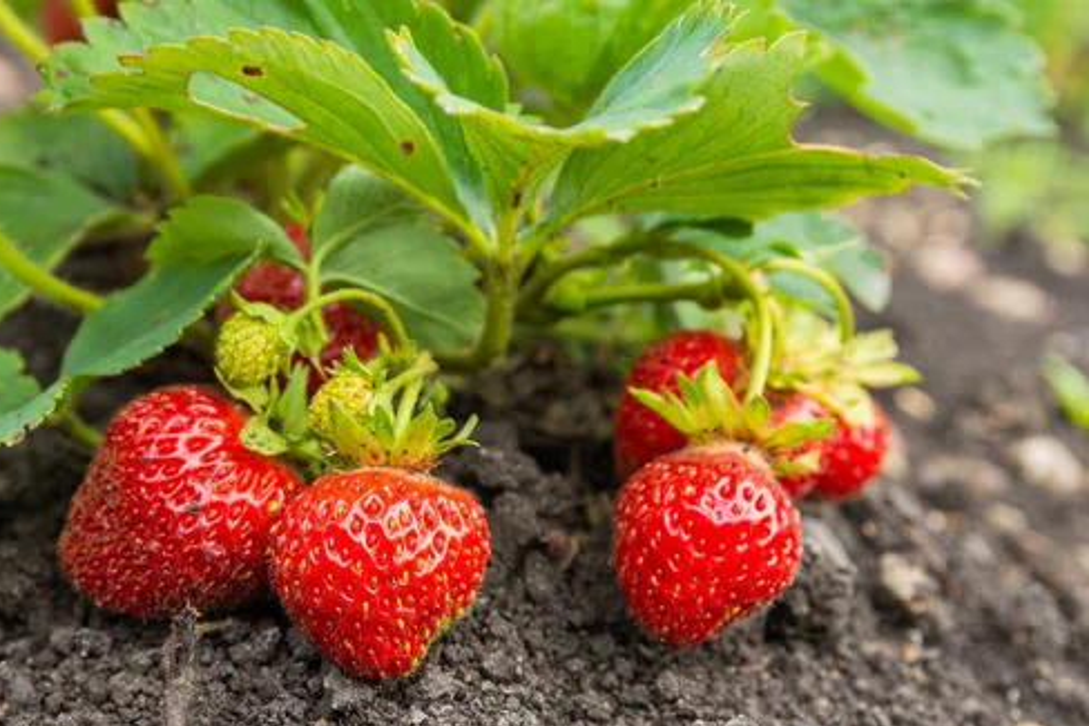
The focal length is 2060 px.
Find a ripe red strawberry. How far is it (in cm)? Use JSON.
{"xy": [175, 510], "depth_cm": 32.3}
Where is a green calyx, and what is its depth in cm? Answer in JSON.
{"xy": [737, 421], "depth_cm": 33.7}
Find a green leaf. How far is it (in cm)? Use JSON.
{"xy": [733, 157], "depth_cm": 31.4}
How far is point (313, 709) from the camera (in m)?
0.316
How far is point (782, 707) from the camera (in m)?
0.343
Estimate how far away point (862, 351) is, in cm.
36.1
